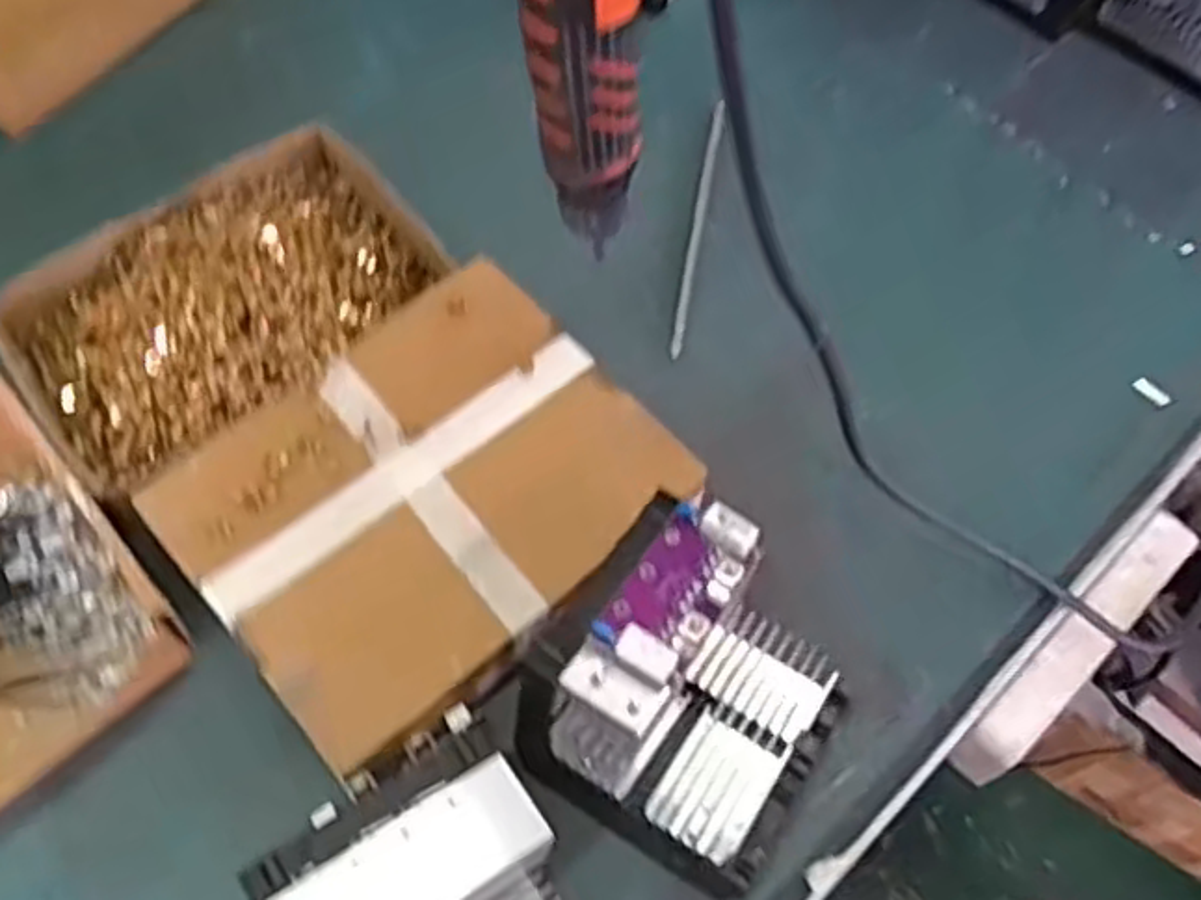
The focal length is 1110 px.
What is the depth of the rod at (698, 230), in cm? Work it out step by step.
Edges: (721, 100), (672, 360)
True size: about 15.6 cm
Size in the image = sqrt((721 - 672)^2 + (360 - 100)^2) = 265 px
Distance from the camera = focal length * true size / size in the image = 1110 * 15.6 / 265 = 65.3 cm
